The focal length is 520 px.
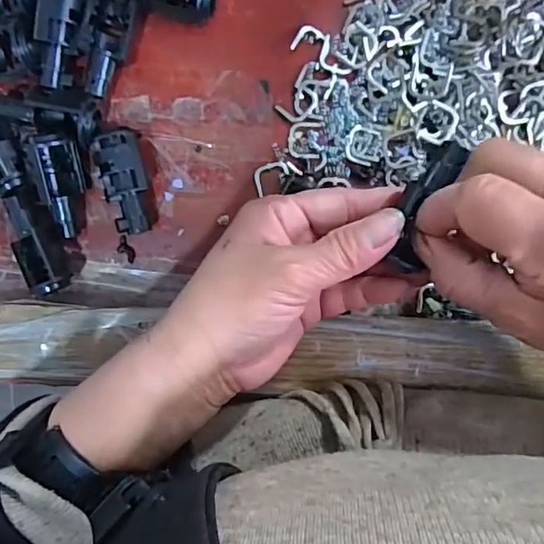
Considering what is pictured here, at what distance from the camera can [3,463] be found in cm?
20.6

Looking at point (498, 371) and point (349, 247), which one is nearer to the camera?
point (349, 247)

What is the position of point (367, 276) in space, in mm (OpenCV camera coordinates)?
(42, 3, 244)

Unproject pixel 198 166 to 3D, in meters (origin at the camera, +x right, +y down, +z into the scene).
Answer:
(-0.041, -0.056, 0.285)

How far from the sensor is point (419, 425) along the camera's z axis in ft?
0.80

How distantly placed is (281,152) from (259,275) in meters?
0.10

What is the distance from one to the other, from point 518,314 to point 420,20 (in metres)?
0.16

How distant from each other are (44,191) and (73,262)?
0.04 m

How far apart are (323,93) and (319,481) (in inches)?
7.77

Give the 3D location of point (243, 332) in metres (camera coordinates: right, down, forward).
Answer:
(-0.012, 0.024, 0.200)

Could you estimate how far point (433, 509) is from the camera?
144 mm

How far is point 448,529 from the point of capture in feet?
0.44

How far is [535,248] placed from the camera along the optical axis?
0.573 feet

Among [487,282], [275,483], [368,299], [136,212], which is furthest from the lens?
[136,212]

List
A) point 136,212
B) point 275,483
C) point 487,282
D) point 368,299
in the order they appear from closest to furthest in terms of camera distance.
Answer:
point 275,483, point 487,282, point 368,299, point 136,212

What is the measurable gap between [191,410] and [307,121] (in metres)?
0.16

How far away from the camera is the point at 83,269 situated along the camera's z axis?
0.29 metres

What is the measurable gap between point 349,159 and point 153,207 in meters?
0.11

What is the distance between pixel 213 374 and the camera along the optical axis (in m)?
0.21

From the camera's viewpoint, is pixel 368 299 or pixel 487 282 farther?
pixel 368 299

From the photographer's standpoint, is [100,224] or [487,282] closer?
[487,282]

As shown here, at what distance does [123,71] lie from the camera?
0.28 metres

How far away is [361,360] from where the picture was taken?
27.6cm
